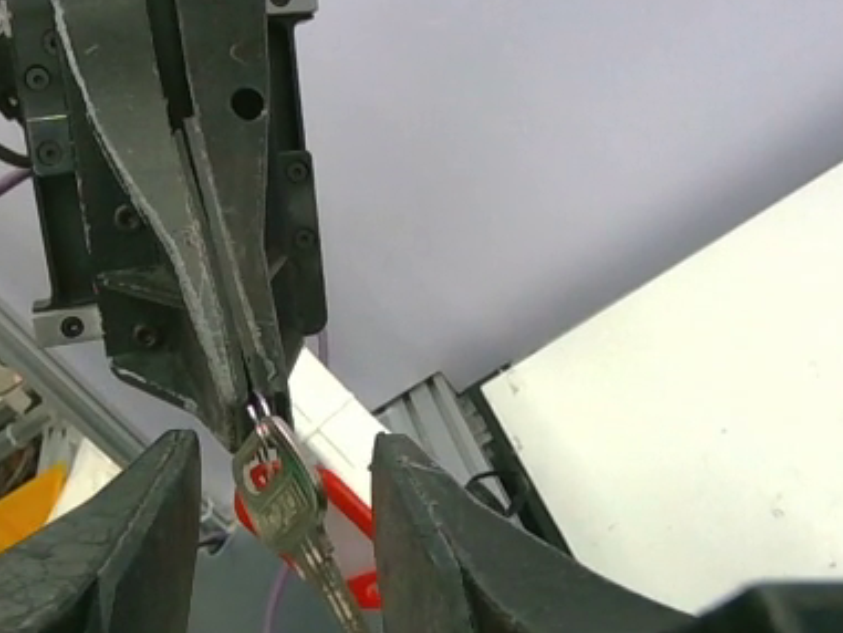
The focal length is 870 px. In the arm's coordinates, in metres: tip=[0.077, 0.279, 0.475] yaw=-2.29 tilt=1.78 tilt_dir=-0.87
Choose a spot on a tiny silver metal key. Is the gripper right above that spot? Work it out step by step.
Tiny silver metal key: at (277, 483)
Where the gripper would land: (311, 482)
Error right in the image: about -0.006 m
Error up in the image: about 0.003 m
Image right, in the arm's axes = (cos(yaw), sin(yaw)) = (cos(-2.29), sin(-2.29)) = (-0.659, -0.752)
Image up, in the arm's axes = (-sin(yaw), cos(yaw)) = (0.752, -0.659)
Move = error right * image right + error up * image up = -0.006 * (-0.659, -0.752) + 0.003 * (0.752, -0.659) = (0.006, 0.003) m
Goal = tip + move = (0.077, 0.279) + (0.006, 0.003) = (0.083, 0.282) m
Length of the move = sqrt(0.006^2 + 0.003^2) = 0.007 m
Lined up (within 0.02 m)? 0.007 < 0.02, so yes
